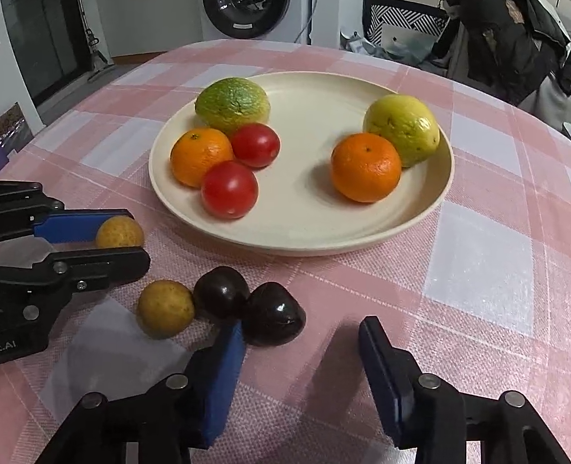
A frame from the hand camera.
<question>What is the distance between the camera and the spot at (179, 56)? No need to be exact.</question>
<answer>around 0.40 m</answer>
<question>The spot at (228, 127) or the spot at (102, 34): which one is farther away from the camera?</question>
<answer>the spot at (102, 34)</answer>
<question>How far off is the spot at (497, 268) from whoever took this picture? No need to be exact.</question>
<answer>around 0.14 m</answer>
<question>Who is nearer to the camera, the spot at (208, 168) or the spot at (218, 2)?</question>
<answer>the spot at (208, 168)</answer>
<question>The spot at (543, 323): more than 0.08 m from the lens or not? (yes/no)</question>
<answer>yes</answer>
